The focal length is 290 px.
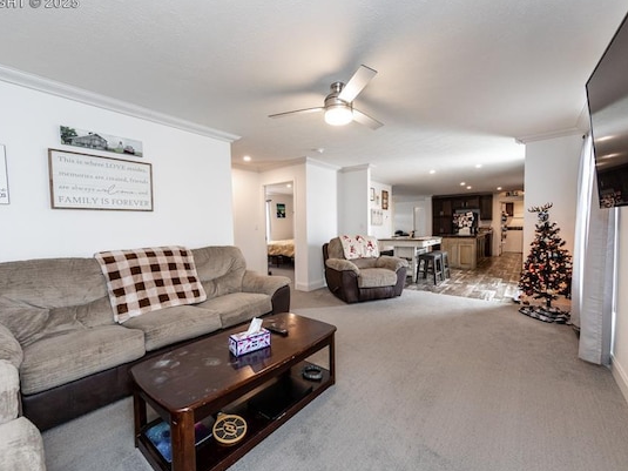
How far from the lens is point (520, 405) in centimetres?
183

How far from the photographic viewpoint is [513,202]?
1025 cm

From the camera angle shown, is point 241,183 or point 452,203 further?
point 452,203

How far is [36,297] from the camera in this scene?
2008 mm

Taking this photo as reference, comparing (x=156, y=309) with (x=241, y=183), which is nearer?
(x=156, y=309)

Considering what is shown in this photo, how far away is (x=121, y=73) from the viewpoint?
210 centimetres

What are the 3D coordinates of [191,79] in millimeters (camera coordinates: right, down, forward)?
(-942, -1200, 2192)

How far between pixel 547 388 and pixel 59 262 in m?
3.72

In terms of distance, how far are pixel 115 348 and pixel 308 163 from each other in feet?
12.6

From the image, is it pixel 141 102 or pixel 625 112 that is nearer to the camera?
pixel 625 112

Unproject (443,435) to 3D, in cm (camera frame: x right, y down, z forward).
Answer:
(71, 109, 158)

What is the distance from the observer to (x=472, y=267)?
23.1 feet

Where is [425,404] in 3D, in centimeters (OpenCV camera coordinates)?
(71, 109, 185)

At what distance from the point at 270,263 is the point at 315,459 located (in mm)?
6639

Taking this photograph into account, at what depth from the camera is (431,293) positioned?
479cm

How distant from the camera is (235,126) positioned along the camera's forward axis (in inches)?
126

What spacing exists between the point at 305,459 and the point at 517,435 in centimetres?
116

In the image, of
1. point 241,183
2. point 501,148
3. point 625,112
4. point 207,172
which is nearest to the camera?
point 625,112

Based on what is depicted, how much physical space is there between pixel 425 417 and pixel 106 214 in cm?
302

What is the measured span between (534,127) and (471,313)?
2352mm

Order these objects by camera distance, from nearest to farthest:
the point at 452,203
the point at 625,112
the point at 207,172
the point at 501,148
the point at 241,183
the point at 625,112
the point at 207,172
the point at 501,148
the point at 241,183
the point at 452,203

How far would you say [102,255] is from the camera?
2.46m

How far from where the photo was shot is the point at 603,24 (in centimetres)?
163
